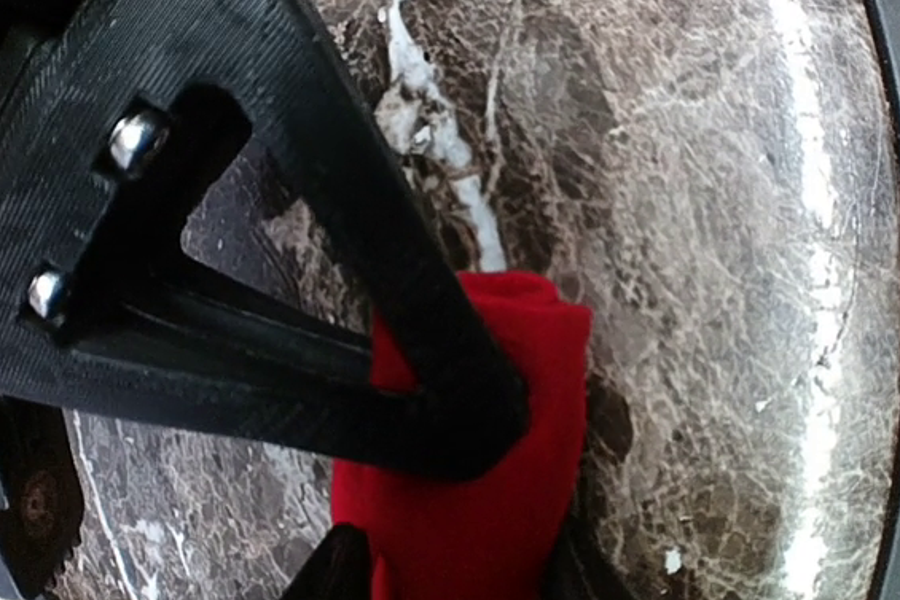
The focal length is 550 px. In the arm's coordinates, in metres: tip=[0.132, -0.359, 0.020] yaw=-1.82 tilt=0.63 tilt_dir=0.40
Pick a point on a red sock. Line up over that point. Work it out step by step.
Red sock: pixel (461, 549)
Spot straight below the gripper: (454, 538)
Offset right in the image ≈ 0.005 m
Offset up in the image ≈ 0.002 m
Image right, in the arm's axes = (cos(yaw), sin(yaw)) = (cos(-1.82), sin(-1.82)) = (-0.247, -0.969)
Image up, in the arm's axes = (-sin(yaw), cos(yaw)) = (0.969, -0.247)
Move = offset right * image right + offset up * image up = 0.005 * (-0.247, -0.969) + 0.002 * (0.969, -0.247) = (0.001, -0.005) m
Target = tip + move = (0.132, -0.359) + (0.001, -0.005) = (0.133, -0.364) m
Distance to move = sqrt(0.001^2 + (-0.005)^2) = 0.005 m
Lined up before the move (within 0.02 m)? 0.005 < 0.02, so yes
